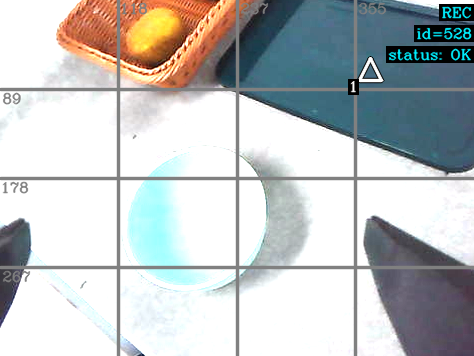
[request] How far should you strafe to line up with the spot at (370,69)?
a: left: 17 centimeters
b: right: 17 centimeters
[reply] b
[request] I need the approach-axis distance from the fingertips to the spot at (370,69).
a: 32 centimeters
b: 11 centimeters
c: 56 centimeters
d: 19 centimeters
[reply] a
